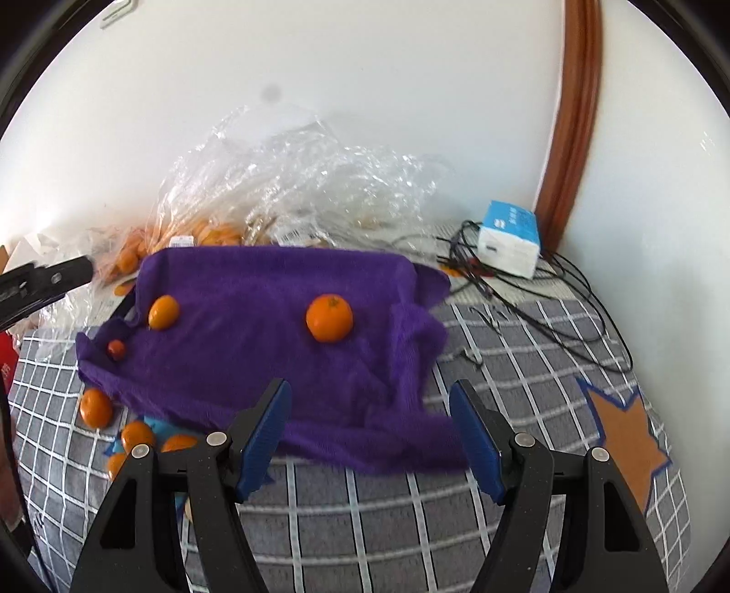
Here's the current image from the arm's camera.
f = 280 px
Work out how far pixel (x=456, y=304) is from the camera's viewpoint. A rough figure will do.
approximately 12in

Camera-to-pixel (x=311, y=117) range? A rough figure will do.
approximately 13in

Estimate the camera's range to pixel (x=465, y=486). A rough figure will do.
approximately 7in

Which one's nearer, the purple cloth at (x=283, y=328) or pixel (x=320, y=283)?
the purple cloth at (x=283, y=328)

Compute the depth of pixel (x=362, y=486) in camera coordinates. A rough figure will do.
approximately 7in

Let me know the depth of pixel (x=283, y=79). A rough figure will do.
approximately 11in

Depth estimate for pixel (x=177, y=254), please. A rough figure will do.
approximately 12in

